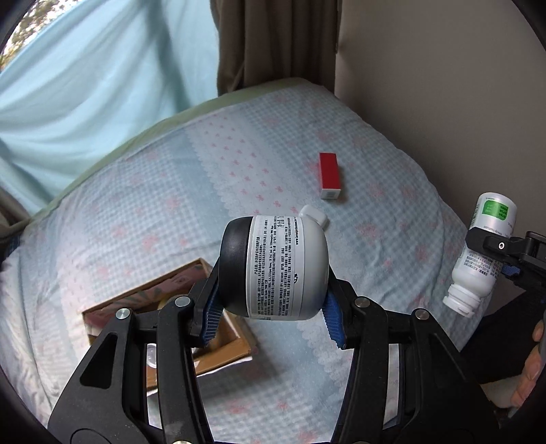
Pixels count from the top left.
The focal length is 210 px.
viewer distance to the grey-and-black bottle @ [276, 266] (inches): 3
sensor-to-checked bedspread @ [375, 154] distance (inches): 21
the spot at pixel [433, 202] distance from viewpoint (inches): 18
